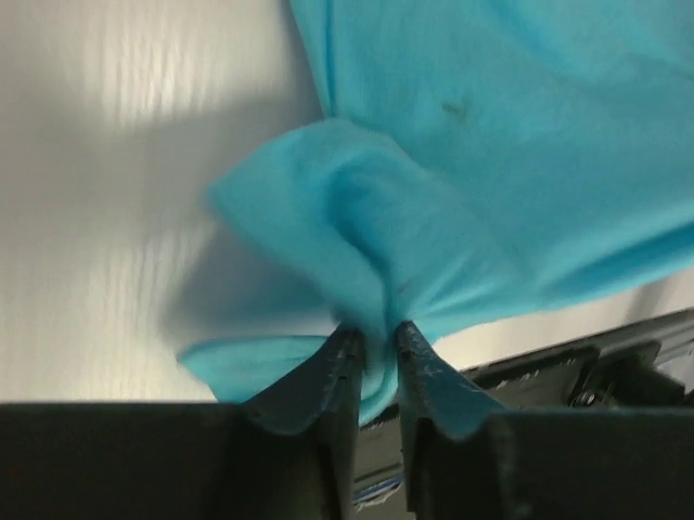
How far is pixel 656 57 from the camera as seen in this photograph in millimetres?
244

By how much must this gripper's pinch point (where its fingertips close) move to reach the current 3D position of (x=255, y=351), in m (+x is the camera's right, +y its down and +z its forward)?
(-0.049, 0.019, 0.057)

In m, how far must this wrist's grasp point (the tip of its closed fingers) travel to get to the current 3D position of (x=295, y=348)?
0.07

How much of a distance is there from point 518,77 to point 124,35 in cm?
15.8

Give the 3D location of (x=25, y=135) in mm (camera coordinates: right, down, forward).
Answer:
(-92, -36, 142)

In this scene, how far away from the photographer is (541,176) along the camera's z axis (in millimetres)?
207

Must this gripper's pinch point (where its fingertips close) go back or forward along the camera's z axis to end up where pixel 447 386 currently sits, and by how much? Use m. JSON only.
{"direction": "back", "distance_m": 0.062}

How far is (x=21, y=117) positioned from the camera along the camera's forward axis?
13.9 cm

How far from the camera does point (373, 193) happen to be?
0.16 m

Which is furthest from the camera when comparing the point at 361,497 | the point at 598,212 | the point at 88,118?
the point at 361,497

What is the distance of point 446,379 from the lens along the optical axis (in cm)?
9.0

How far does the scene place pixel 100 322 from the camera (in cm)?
17.5

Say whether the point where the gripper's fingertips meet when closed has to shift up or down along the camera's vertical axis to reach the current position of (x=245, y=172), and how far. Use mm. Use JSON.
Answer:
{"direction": "up", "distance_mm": 51}

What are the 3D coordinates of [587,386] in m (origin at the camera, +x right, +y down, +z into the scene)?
(0.250, 0.132, 0.463)

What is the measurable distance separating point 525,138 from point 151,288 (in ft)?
0.56

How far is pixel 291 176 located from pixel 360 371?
7.1cm

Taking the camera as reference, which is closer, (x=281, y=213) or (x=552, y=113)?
(x=281, y=213)

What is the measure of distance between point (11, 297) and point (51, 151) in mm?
49

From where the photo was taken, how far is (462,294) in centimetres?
16.8

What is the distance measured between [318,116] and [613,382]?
47.4 centimetres

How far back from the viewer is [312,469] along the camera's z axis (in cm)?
6.6

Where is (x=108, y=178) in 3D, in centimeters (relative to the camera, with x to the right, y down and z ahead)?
(-7.7, -2.7, 15.7)

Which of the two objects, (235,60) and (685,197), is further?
(685,197)

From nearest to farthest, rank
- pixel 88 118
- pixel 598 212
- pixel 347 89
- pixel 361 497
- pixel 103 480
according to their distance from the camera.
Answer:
pixel 103 480, pixel 88 118, pixel 347 89, pixel 598 212, pixel 361 497

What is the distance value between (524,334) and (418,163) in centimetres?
22.6

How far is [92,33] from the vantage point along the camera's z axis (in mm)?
140

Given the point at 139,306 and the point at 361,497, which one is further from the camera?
the point at 361,497
